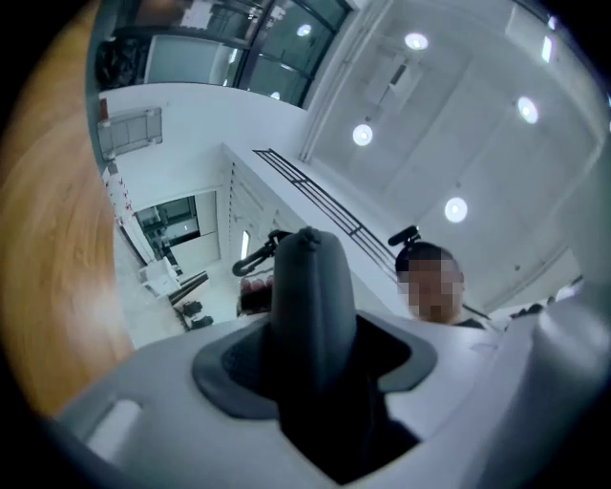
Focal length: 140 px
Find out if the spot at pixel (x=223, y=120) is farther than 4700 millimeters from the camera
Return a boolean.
false
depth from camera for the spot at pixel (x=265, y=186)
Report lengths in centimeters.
It's roughly 193.7 centimeters from the lens.
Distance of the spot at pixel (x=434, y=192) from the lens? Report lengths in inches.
113.9 inches.
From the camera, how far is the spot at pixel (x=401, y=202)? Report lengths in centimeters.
Its depth is about 349.8 centimeters.
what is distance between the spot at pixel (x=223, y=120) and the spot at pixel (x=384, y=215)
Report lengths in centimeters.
Around 438.4 centimeters.
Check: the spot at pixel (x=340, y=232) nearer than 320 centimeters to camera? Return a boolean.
true
